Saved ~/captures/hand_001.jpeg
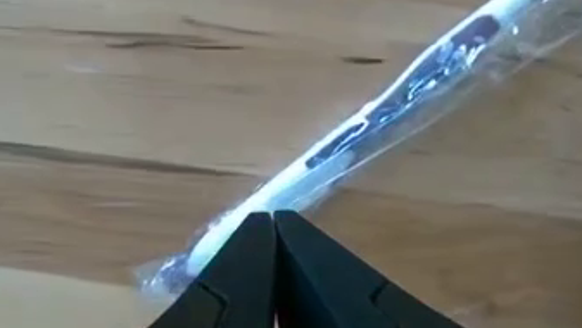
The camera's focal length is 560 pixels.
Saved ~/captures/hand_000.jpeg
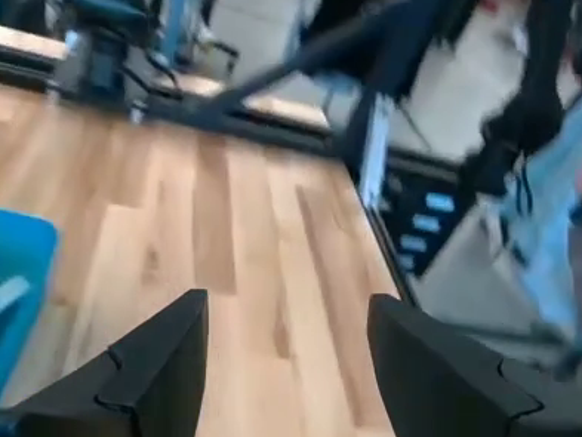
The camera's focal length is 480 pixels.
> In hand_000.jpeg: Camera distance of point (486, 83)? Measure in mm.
4920 mm
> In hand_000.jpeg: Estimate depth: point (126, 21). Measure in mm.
565 mm
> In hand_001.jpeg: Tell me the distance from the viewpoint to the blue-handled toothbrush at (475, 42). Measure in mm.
140 mm
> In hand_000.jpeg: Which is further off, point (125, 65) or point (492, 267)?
point (492, 267)
